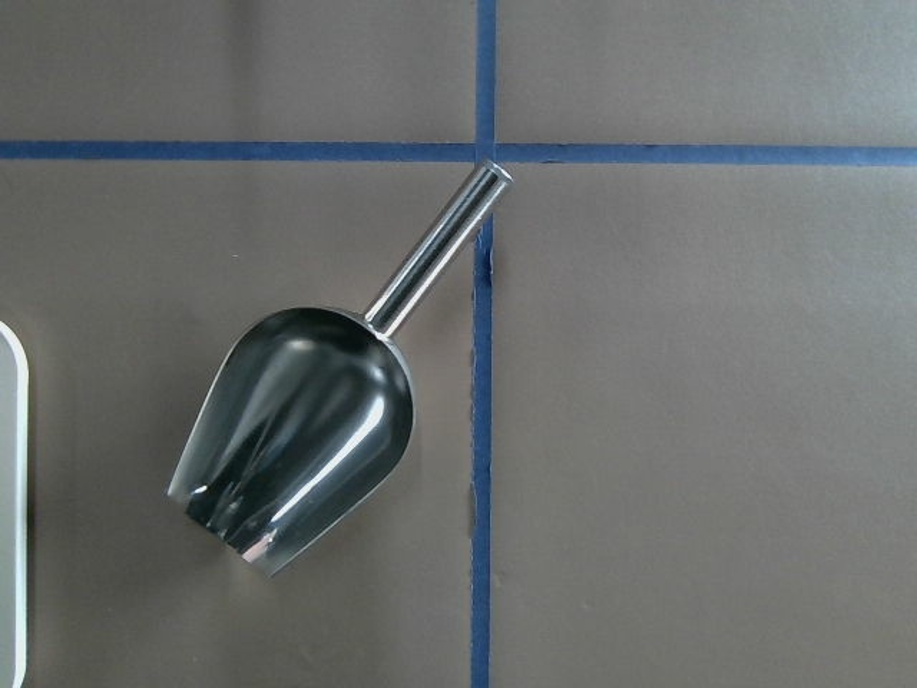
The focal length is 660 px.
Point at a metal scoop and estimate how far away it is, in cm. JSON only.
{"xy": [304, 423], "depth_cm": 32.9}
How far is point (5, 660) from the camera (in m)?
0.356
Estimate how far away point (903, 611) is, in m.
0.363
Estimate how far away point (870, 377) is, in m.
0.360
